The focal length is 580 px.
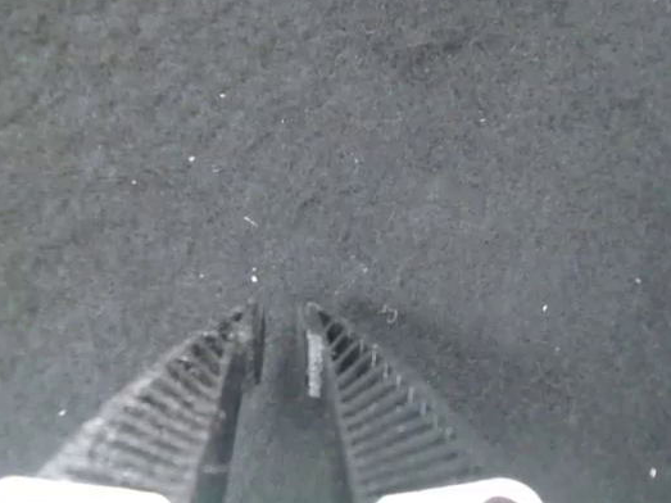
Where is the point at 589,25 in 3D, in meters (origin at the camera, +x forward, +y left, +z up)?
(0.148, -0.064, 0.057)

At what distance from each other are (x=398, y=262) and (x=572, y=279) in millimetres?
43

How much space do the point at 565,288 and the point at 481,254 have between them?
0.022 m

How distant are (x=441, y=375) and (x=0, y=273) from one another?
0.109m

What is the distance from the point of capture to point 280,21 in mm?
144

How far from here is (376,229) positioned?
143 mm

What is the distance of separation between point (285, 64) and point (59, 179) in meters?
0.062

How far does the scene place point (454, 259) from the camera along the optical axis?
0.144m

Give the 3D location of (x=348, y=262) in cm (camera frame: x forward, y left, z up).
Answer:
(14.3, -0.3, -0.3)

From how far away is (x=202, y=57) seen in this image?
143mm

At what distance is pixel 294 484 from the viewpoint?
0.459 ft

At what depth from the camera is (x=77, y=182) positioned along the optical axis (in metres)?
0.141

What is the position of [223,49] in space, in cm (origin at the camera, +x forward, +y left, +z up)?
(14.3, 2.8, 5.1)

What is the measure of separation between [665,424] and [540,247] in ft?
0.168

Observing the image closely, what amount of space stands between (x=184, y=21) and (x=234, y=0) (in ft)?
0.044

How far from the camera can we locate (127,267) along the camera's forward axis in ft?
0.460

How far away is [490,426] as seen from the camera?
142mm

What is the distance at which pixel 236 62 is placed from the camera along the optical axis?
5.65 inches
